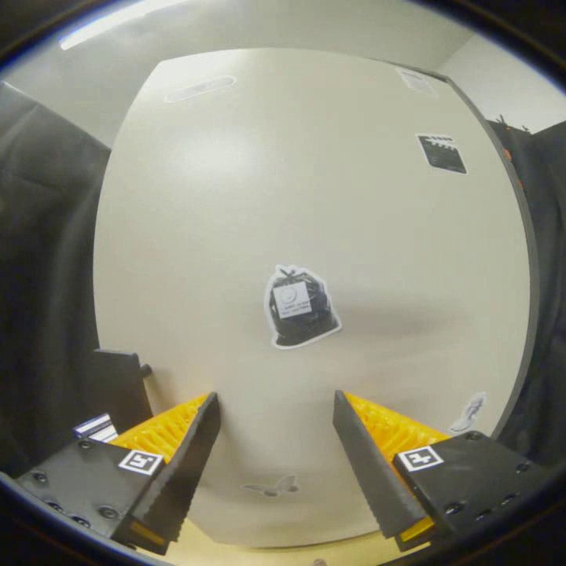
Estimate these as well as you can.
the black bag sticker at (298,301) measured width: 4 cm
